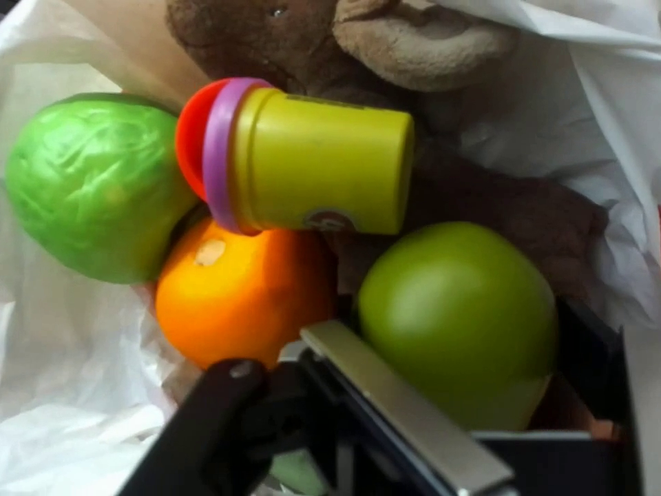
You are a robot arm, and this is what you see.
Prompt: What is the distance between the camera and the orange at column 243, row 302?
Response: Around 19.1 cm.

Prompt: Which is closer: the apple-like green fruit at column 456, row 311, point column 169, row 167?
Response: The apple-like green fruit at column 456, row 311.

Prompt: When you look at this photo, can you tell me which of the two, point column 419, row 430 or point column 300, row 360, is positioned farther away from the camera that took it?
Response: Point column 300, row 360.

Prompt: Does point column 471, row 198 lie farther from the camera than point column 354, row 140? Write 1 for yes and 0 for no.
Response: 1

